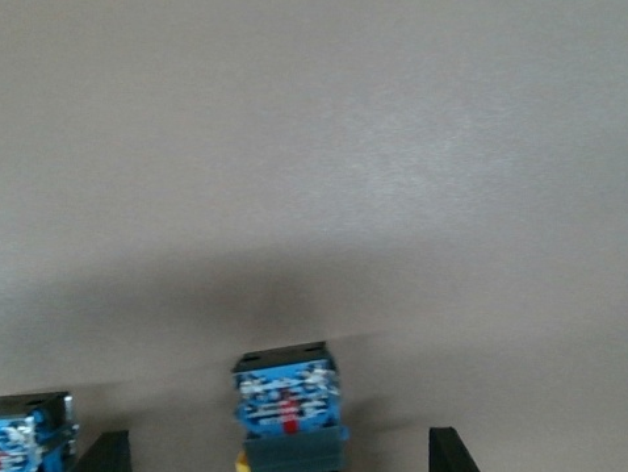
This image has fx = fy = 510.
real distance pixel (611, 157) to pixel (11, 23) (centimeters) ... 23
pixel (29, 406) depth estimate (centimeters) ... 18
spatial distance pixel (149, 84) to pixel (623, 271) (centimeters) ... 20
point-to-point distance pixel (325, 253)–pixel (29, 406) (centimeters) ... 12
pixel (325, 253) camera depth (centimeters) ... 20
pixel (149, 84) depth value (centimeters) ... 19
